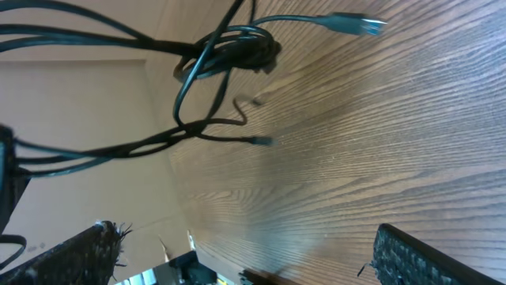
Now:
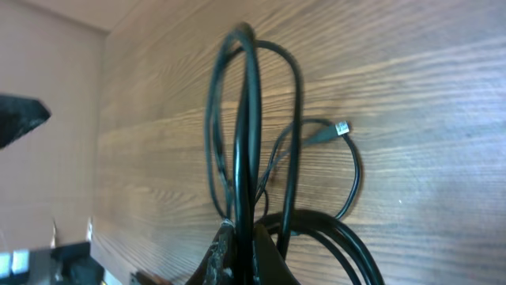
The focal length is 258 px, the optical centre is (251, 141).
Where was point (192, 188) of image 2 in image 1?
[269, 180]
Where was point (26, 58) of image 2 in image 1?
[91, 110]
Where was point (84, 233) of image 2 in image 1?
[188, 244]
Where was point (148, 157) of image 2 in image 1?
[217, 162]
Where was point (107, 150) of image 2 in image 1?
[180, 166]
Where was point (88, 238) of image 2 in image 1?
[193, 247]
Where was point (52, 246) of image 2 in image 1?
[166, 260]
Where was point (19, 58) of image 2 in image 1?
[86, 111]
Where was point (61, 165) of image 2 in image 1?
[148, 191]
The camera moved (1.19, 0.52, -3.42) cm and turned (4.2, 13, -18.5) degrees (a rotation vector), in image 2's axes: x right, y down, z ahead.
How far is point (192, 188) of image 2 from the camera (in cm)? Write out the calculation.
In image 1: (269, 180)
Lens distortion: small
Corrected for the turn = (269, 180) rotated by (-4.2, -13, 18.5) degrees = (194, 194)
Parallax in y = 194 - 188 = 6 px, too small to triangulate
Estimated depth ≈ 48.4 cm
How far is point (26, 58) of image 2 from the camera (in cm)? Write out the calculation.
In image 1: (91, 110)
Lens distortion: small
Corrected for the turn = (91, 110) rotated by (-4.2, -13, 18.5) degrees = (19, 57)
Parallax in x = 19 - 26 = -7 px, too small to triangulate
Estimated depth ≈ 78.0 cm
